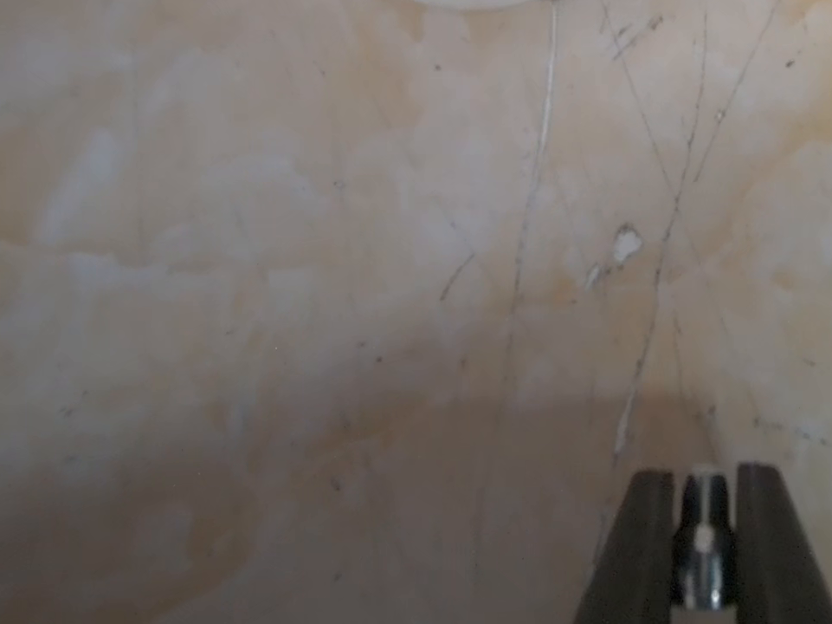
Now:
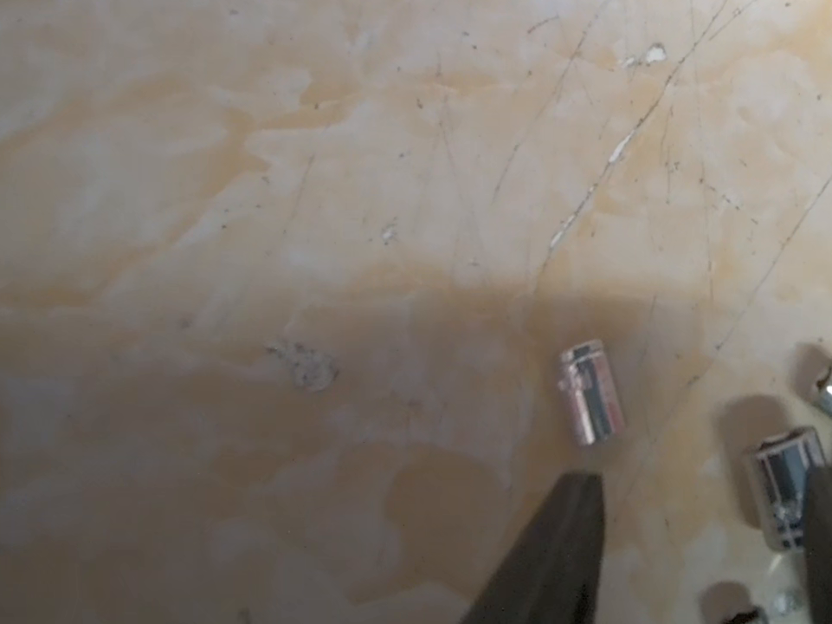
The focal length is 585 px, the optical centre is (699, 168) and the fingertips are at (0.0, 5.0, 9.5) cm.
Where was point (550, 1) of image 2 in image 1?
[455, 234]
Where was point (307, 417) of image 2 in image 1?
out of view
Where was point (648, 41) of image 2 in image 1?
[609, 228]
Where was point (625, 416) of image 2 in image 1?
out of view
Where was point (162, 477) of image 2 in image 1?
out of view
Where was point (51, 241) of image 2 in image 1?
out of view
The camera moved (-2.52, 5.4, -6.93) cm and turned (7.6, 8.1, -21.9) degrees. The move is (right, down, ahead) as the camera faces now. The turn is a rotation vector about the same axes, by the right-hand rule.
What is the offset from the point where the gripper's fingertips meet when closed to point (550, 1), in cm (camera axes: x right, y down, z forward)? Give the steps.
Match in image 1: (455, 234)
Lens distortion: small
With the camera's turn undone = (455, 234) rotated by (-7.6, -8.1, 21.9) degrees = (325, 198)
Disparity in x = 325 - 550 = -225 px
Pixels from centre = 325 - 699 = -374 px
Depth = (focal length * move right - pixels from centre * move ahead) / disparity = (585 * (-2.52) - (-374) * (-6.93)) / (-225) = (-1474.2 - 2591.82) / (-225) = -4066.02 / (-225) = 18.1 cm
Right of the camera: about -4.6 cm
Down from the camera: about -4.8 cm
Offset = (right, down, depth) - fingertips = (-4.6, -4.8, 18.1) - (0.0, 5.0, 9.5) = (-4.6, -9.8, 8.6) cm
Between the fingers? no
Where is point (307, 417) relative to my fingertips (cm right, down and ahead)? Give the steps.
Match in image 1: out of view, so can't triangulate
Depth by eye: about 13.4 cm
Right of the camera: about -9.0 cm
Down from the camera: about 5.3 cm
Offset = (right, down, depth) - fingertips = (-9.0, 5.3, 13.4) - (0.0, 5.0, 9.5) = (-9.0, 0.3, 3.9) cm
Between the fingers? no
